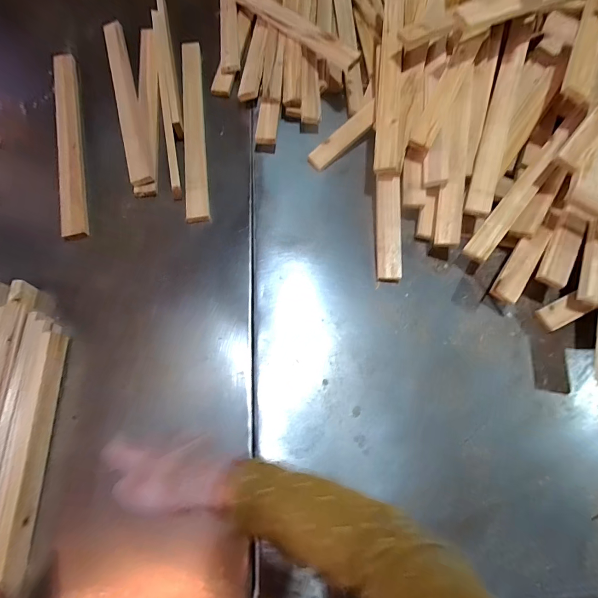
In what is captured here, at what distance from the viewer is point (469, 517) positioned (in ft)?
1.454

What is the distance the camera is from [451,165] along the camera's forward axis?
1.882ft

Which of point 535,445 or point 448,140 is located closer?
point 535,445

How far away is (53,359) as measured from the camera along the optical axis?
1.564ft

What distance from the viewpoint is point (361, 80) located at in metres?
0.712

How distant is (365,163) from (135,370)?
57.1 centimetres

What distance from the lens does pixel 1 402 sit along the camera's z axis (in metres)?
0.452

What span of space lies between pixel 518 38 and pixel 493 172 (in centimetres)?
30.9

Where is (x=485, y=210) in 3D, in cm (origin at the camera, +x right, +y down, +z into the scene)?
(31.6, -15.0, 55.1)

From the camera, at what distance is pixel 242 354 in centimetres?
51.5

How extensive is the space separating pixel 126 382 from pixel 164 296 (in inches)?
5.83

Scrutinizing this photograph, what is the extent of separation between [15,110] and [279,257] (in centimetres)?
62.3

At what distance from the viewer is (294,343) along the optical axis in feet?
1.723

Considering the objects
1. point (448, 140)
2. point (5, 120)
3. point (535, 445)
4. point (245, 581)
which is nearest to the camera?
point (245, 581)

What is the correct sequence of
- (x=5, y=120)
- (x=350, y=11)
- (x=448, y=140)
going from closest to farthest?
(x=448, y=140)
(x=5, y=120)
(x=350, y=11)

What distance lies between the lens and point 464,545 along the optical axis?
42.6 cm

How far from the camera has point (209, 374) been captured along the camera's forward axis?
0.505m

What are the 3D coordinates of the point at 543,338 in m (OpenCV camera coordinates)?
(0.407, 0.066, 0.543)

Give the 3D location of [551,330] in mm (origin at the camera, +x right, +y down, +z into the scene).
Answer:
(419, 52, 541)

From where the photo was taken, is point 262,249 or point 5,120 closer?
point 262,249

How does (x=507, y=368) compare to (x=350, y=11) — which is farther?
(x=350, y=11)

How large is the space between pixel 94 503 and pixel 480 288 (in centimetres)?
69.3

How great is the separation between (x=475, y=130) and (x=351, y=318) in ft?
1.358
